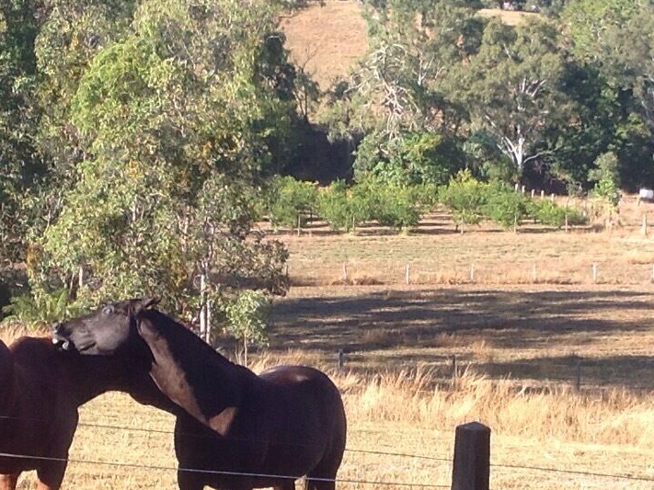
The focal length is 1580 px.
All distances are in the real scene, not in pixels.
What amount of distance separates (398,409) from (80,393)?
13049 millimetres

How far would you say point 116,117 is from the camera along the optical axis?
28.1 m

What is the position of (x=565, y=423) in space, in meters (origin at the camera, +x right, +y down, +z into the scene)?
(3.42, 2.56, 22.54)

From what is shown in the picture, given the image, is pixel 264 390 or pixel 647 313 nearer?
pixel 264 390

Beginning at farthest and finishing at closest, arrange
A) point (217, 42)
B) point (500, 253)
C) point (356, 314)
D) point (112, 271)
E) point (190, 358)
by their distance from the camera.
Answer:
1. point (500, 253)
2. point (356, 314)
3. point (217, 42)
4. point (112, 271)
5. point (190, 358)

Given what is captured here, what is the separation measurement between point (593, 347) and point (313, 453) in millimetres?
30824

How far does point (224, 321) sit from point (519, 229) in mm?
50235

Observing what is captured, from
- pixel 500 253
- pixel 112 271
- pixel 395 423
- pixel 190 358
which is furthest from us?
pixel 500 253

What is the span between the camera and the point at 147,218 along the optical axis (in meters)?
27.3

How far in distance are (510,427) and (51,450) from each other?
1352 cm

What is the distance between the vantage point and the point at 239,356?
2880 centimetres

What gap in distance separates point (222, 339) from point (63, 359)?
23710 millimetres

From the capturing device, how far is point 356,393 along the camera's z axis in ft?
77.9

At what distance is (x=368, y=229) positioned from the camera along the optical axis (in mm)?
74947

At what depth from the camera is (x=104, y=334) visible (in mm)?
9446

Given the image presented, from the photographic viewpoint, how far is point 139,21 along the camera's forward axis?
35.2 m

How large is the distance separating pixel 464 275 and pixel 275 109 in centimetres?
2700

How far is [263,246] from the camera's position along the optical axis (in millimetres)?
28403

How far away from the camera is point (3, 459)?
9.40m

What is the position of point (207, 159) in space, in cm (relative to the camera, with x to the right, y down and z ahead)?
(-209, -149, 2773)

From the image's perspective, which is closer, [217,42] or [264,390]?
[264,390]

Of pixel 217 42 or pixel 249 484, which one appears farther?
pixel 217 42

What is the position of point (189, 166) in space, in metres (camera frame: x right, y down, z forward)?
(-2.39, -1.36, 27.66)
